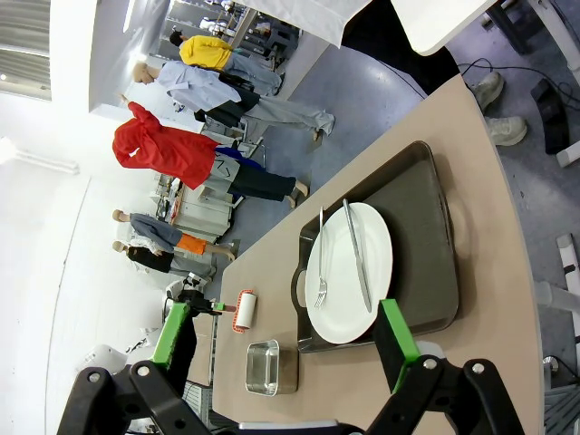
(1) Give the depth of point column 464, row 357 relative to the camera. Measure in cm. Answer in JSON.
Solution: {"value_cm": 34.5}
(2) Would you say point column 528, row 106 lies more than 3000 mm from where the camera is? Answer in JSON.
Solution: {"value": false}
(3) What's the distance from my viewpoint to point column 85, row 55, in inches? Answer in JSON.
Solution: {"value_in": 124.1}
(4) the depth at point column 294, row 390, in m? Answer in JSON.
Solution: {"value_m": 0.653}
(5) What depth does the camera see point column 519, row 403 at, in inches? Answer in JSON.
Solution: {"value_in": 10.1}
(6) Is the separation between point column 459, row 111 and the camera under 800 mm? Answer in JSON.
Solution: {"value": true}
